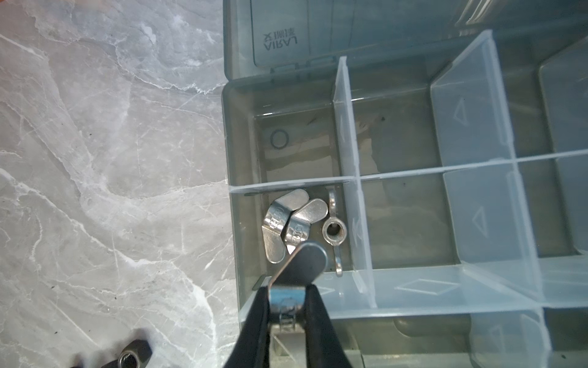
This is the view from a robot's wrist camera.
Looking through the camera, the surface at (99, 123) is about 200 mm away.
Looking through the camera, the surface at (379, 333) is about 153 mm away.
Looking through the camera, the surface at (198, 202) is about 181 mm away.
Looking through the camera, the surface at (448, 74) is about 136 mm away.
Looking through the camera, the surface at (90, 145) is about 200 mm away.
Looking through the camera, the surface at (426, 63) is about 130 mm away.
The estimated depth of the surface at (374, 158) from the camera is 161 mm.
